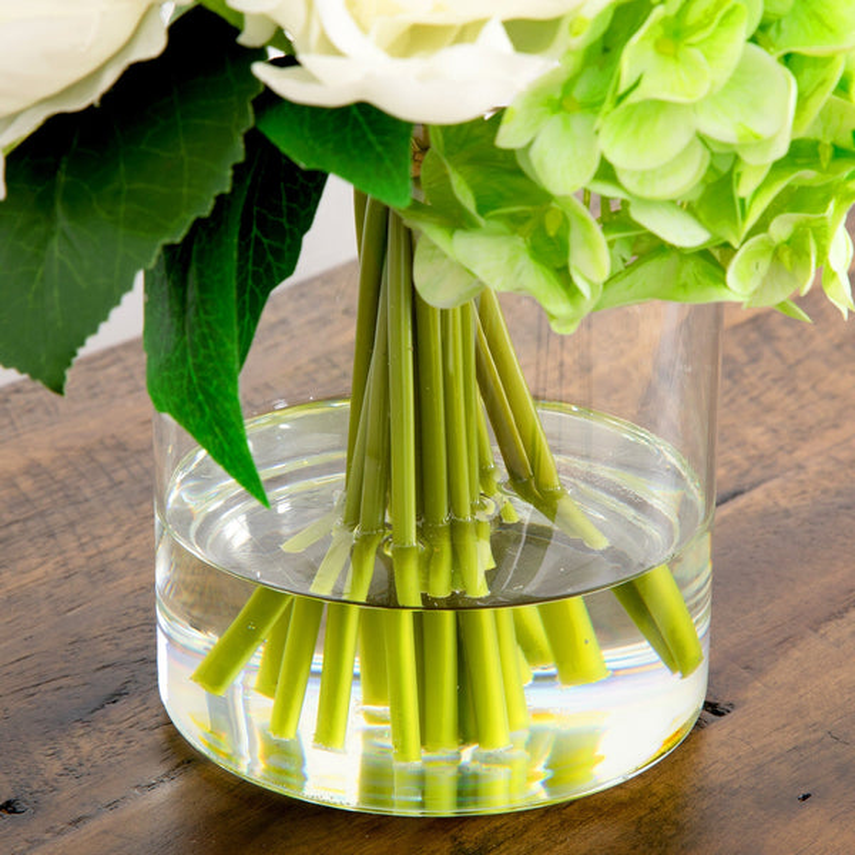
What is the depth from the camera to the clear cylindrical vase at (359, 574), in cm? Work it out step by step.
Edges: (374, 201), (374, 814)
Real size across the view ≈ 14.3 cm
Size in pixels = 814 − 201 = 613 px
Focal length ≈ 2760 px
Depth = focal length × real size ÷ size in pixels = 2760 × 14.3 ÷ 613 = 64.4 cm
